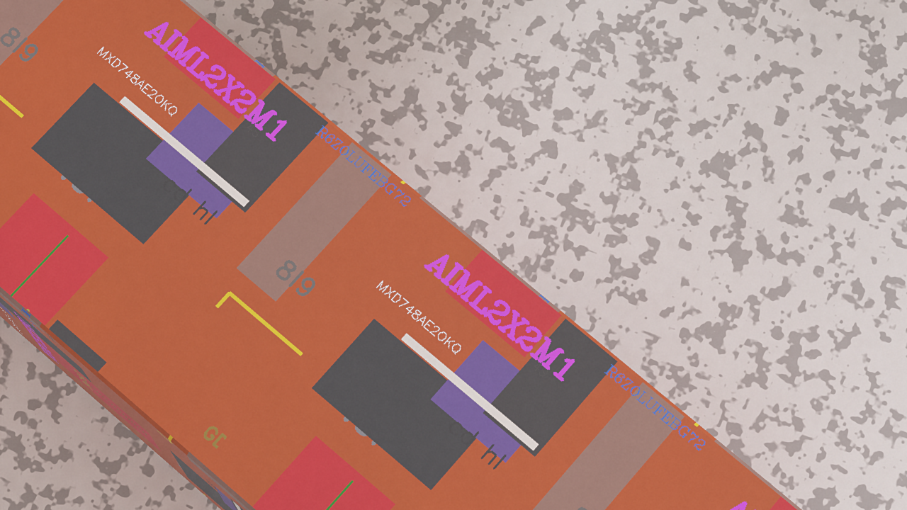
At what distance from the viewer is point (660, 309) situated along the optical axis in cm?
54.8

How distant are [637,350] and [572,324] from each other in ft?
0.224

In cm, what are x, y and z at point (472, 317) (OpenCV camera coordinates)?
(0.4, 1.3, 48.1)

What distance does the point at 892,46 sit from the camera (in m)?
0.565

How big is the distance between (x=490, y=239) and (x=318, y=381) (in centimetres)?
8.9

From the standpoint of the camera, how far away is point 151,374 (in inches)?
18.83

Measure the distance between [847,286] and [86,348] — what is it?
0.179 m

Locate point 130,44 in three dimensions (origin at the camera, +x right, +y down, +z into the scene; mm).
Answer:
(-68, -44, 498)

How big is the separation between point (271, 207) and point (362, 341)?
3.4cm

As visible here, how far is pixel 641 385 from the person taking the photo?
476 millimetres

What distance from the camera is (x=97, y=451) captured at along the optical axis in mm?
540

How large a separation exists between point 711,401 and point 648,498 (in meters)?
0.076

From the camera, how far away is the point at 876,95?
56.1 cm

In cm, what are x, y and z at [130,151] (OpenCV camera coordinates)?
(-6.7, -2.1, 49.1)

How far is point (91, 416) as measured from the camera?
0.543 meters

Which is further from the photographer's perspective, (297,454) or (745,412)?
(745,412)

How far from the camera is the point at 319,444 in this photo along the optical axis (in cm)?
47.4

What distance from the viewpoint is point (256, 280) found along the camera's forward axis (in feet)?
1.586

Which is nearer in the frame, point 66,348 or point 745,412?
point 66,348

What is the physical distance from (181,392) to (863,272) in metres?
0.168

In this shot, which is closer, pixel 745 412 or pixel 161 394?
pixel 161 394
